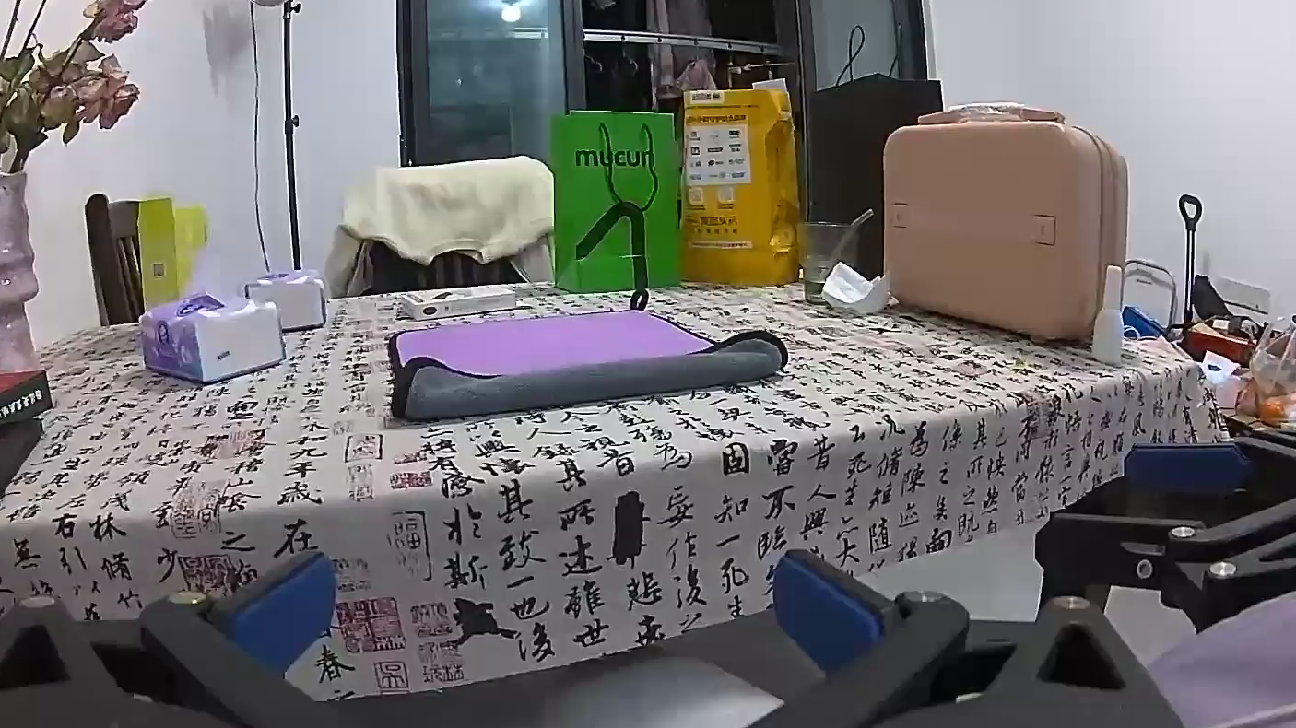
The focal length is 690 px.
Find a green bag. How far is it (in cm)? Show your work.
Location: (613, 165)
Endpoints: (555, 203), (678, 198)
Size in the image = √((678 - 555)² + (203 - 198)²) = 123 px
True size ≈ 19.1 cm
Depth = focal length · true size / size in the image = 690 · 19.1 / 123 = 107.1 cm
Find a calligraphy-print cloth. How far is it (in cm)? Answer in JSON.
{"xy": [490, 547], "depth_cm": 36.9}
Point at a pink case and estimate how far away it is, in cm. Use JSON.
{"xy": [1007, 219], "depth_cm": 62.0}
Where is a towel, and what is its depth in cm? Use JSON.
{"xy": [490, 211], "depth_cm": 182.4}
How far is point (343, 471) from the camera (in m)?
0.378
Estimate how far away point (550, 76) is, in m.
2.465
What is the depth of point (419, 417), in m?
0.458
